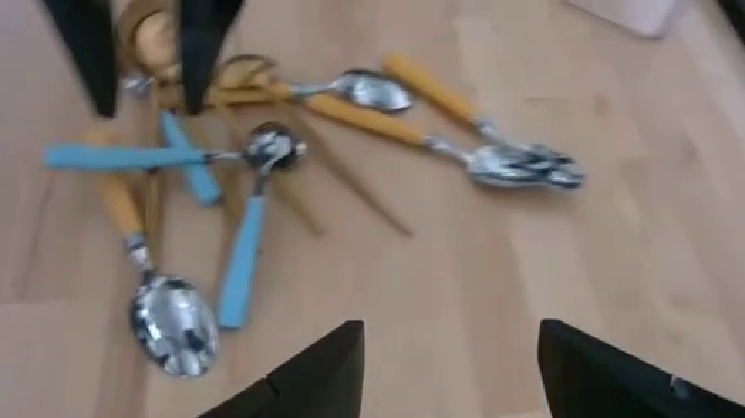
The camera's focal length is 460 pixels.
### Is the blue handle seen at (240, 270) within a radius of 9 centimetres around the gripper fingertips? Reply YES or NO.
NO

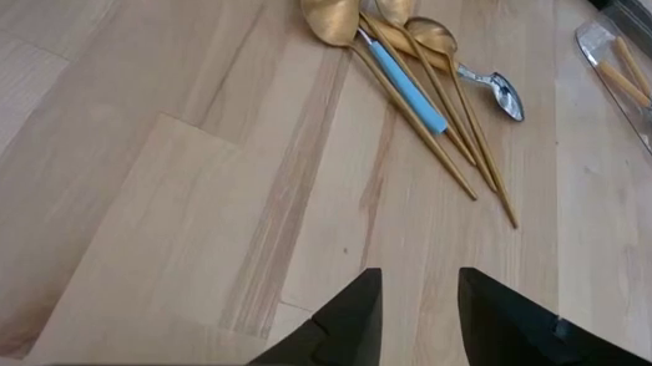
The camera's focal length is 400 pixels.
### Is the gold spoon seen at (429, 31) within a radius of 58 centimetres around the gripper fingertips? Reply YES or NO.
YES

